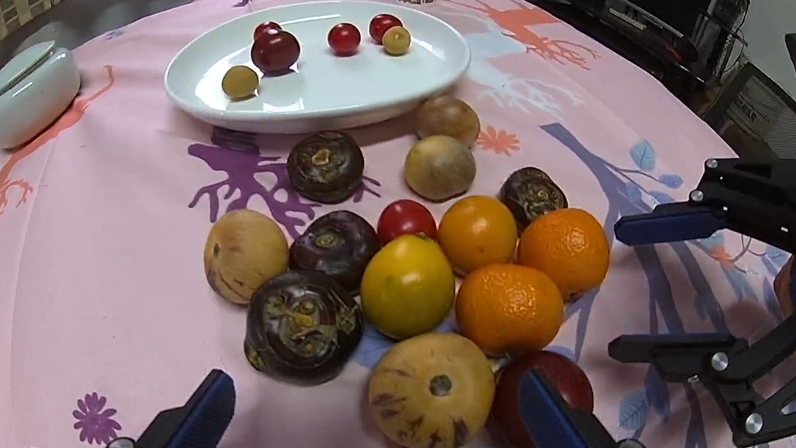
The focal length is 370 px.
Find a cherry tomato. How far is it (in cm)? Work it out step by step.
Location: (403, 217)
Edge pixels: (377, 224), (433, 217)
Size in the image = √((433 − 377)² + (224 − 217)²) = 56 px
Physical size ≈ 2.6 cm
Depth = focal length × physical size ÷ size in the image = 370 × 2.6 ÷ 56 = 17.2 cm
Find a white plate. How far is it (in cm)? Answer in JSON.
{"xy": [369, 86], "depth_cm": 26.4}
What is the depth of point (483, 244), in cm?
15.7
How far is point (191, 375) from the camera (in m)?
0.14
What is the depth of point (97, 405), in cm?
12.8
